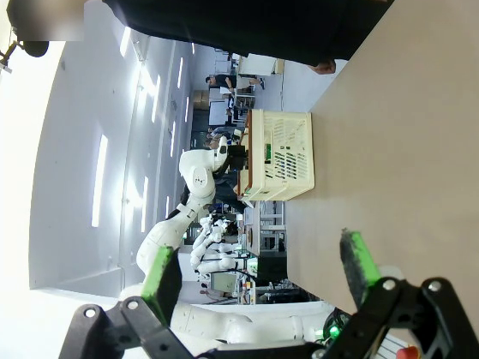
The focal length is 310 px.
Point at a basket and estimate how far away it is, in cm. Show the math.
Position in the image: (282, 145)
Edge pixels: (251, 154), (313, 159)
Span in the image = √((313 − 251)² + (159 − 154)²) = 62 px
Real span ≈ 17.5 cm
Distance from the camera = focal length × real span / span in the image = 310 × 17.5 / 62 = 87.5 cm
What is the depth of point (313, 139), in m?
0.944
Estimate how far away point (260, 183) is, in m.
0.819
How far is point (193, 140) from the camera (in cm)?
470.1
